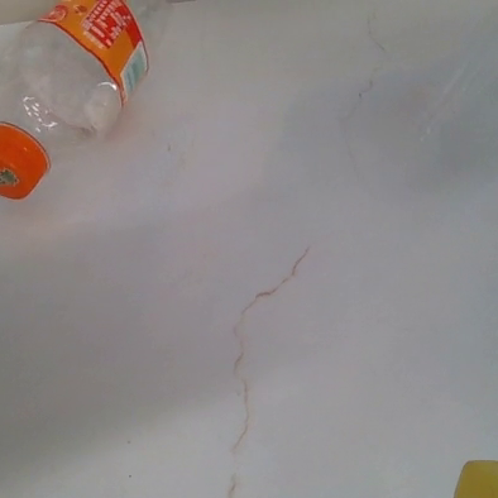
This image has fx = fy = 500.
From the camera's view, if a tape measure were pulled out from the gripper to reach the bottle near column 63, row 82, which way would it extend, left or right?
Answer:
left
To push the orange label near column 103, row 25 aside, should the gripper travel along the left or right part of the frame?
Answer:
left
